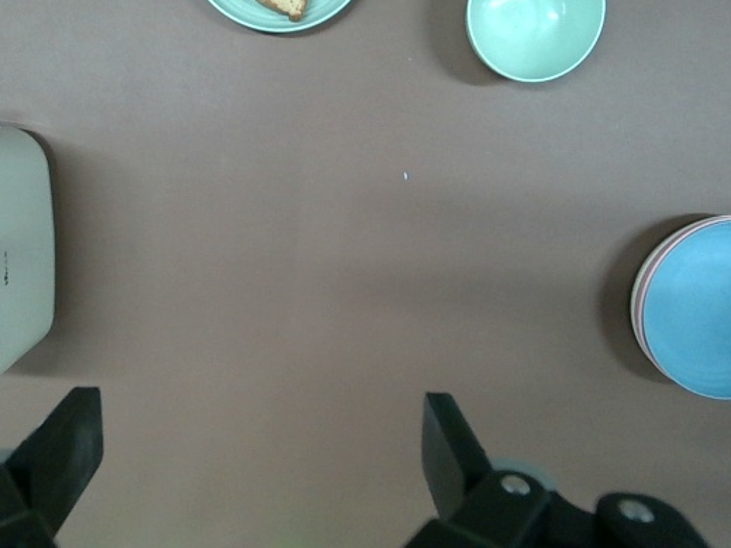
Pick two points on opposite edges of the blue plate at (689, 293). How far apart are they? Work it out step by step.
Actual size ≈ 18.4 cm
Edges: (688, 228), (688, 389)
Size in pixels = 389 - 228 = 161 px
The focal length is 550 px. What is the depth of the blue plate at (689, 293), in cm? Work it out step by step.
Distance = focal length × actual size / size in pixels = 550 × 18.4 / 161 = 62.9 cm
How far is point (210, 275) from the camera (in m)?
0.63
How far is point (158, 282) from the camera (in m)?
0.63
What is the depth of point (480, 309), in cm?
63.4
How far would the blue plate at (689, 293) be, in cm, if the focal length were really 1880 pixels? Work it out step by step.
Distance = focal length × actual size / size in pixels = 1880 × 18.4 / 161 = 214.9 cm
